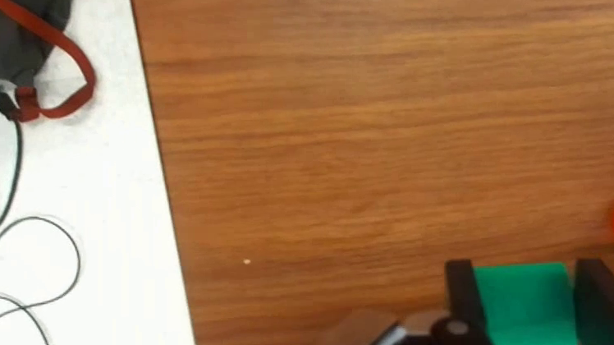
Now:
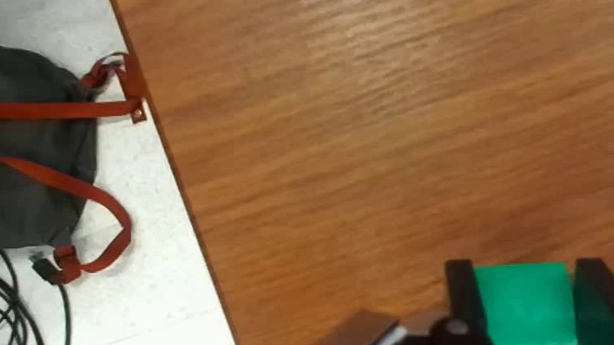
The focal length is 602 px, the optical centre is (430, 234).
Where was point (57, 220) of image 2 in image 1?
[23, 59]
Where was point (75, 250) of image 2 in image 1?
[36, 93]
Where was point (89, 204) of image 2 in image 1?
[57, 50]
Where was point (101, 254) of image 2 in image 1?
[61, 103]
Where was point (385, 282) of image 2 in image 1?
[286, 215]
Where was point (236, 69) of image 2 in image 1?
[211, 44]
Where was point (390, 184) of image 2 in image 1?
[302, 151]
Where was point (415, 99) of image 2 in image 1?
[331, 98]
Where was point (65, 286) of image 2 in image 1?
[21, 124]
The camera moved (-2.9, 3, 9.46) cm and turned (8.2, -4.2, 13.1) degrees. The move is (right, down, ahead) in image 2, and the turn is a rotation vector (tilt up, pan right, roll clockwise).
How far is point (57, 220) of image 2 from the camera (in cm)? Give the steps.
Match in image 1: (23, 59)
Lens distortion: small
With the camera's turn undone = (23, 59) rotated by (-8.2, 4.2, -13.1) degrees = (74, 239)
Disparity in y = 239 - 220 = 19 px
Pixels from centre = 239 - 234 = 5 px
Depth = (focal length * move down - pixels from centre * move ahead) / disparity = (602 * 3 - 5 * 9.46) / 19 = (1806 - 47.3) / 19 = 1758.7 / 19 = 92.6 cm
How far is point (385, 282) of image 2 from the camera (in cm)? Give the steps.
Match in image 1: (286, 215)
Lens distortion: small
With the camera's turn undone = (286, 215) rotated by (-8.2, 4.2, -13.1) degrees = (340, 328)
Disparity in y = 328 - 282 = 46 px
Pixels from centre = 328 - 234 = 94 px
Depth = (focal length * move down - pixels from centre * move ahead) / disparity = (602 * 3 - 94 * 9.46) / 46 = (1806 - 889.24) / 46 = 916.76 / 46 = 19.9 cm
